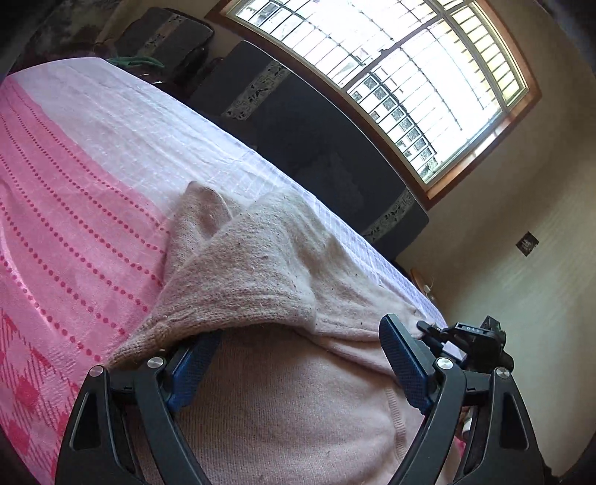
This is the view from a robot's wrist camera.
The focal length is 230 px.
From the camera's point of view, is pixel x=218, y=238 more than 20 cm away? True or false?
False

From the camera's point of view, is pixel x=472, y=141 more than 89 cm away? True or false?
True

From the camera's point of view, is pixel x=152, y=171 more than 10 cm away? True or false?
True

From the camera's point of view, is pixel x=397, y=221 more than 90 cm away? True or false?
True

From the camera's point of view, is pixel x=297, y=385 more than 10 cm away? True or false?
True

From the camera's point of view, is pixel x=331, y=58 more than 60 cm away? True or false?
True

